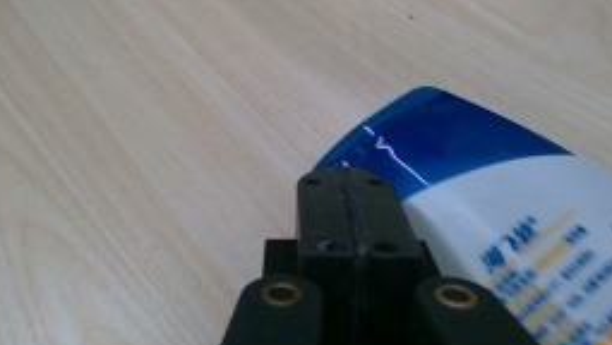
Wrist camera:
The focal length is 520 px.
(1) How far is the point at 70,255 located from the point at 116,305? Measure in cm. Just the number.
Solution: 2.3
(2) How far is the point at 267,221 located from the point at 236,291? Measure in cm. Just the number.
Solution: 2.2
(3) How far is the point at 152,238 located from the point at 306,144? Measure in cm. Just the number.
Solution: 5.4
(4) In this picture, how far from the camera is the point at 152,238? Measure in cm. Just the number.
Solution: 15.2
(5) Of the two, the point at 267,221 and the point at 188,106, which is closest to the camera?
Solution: point at 267,221
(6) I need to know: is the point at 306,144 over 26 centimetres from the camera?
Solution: no
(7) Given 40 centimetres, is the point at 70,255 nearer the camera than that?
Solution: yes
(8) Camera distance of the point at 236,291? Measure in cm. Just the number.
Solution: 14.1
